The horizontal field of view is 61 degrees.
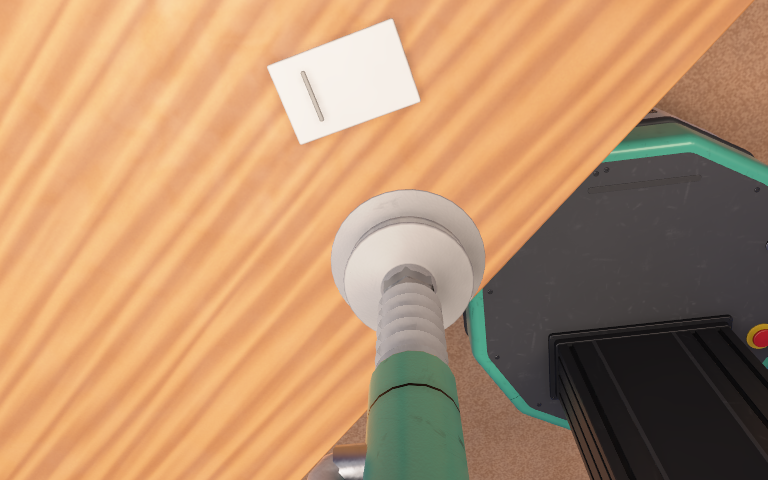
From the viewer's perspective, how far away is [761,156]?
47.53 inches

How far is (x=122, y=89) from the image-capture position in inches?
16.55

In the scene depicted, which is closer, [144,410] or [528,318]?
[144,410]

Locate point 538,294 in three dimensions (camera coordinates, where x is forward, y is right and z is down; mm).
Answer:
(1042, 246, 87)

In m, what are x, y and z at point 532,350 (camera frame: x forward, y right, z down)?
(1.085, 0.246, 0.183)

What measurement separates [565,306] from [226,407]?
0.67 meters

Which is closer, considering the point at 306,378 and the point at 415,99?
the point at 415,99

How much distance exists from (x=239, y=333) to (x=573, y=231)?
25.42 inches

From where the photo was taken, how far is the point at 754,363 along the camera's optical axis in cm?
95.4

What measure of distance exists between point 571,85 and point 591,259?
643 millimetres

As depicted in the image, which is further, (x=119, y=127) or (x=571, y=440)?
(x=571, y=440)

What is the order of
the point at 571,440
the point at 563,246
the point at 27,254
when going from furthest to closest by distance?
the point at 571,440, the point at 563,246, the point at 27,254

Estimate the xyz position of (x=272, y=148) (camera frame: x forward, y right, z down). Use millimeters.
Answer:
(437, -74, -61)

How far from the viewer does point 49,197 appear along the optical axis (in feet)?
1.48

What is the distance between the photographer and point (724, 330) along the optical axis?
1036 mm

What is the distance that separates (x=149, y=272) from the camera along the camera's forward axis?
0.47 metres

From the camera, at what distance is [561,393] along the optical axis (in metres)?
1.07

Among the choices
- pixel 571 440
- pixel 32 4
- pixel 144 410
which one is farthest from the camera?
pixel 571 440

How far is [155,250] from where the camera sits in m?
0.47

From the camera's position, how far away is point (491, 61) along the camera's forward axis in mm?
413

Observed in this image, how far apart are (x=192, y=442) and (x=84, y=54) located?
0.31 m

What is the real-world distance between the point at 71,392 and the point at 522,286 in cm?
69.9

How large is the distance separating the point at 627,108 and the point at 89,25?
34.5 centimetres
